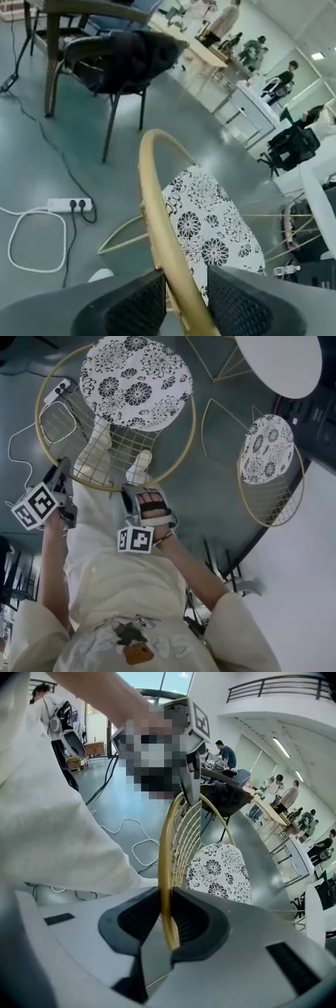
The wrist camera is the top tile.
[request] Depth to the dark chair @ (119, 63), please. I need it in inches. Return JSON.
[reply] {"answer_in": 20.1}
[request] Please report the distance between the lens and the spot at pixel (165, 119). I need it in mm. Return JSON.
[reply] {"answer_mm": 1472}
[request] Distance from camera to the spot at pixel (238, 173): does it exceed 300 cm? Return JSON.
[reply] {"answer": false}
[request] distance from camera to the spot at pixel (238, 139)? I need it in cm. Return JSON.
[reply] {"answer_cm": 205.0}
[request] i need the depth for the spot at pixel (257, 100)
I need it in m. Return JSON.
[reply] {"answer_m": 1.666}
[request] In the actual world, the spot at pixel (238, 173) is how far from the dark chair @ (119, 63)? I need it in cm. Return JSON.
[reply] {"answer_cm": 150.2}
